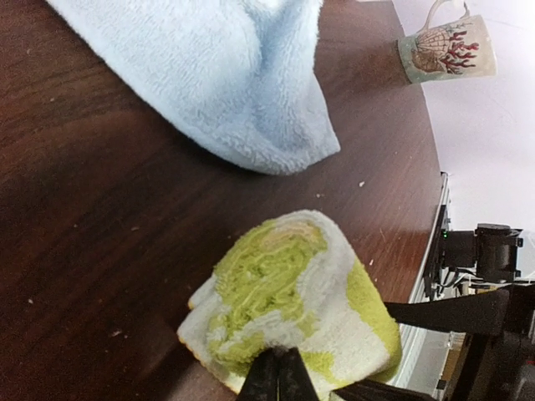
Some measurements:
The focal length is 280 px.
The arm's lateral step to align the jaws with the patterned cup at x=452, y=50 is 9.3 inches to the right.
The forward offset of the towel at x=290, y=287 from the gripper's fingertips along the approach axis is 0.2 inches.
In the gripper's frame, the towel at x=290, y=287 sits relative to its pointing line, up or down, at 1.1 inches up.
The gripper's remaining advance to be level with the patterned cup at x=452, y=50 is 11.4 inches.
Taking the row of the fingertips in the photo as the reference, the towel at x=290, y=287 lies above it.
